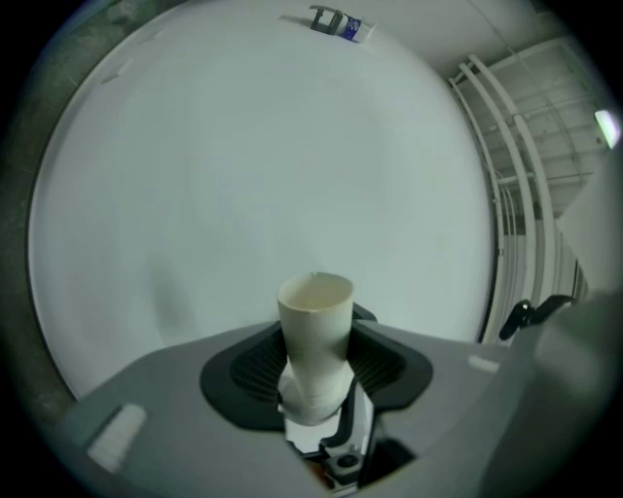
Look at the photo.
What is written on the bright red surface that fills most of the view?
The surface is white, with no visible writing.
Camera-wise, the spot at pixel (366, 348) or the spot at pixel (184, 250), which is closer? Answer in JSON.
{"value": "spot at pixel (366, 348)"}
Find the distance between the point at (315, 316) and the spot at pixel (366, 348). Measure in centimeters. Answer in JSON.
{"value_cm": 4.2}
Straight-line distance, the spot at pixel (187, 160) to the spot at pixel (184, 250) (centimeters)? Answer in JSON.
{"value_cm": 13.6}
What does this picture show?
A fisheye view shows a gripper with dark fingers holding a pale cylindrical object over a plain white surface, with white pipes or rails off to the right.
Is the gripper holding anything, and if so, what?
Yes, it is holding a pale, off-white cylindrical object between its dark fingers.
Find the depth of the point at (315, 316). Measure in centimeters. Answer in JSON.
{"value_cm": 7.9}
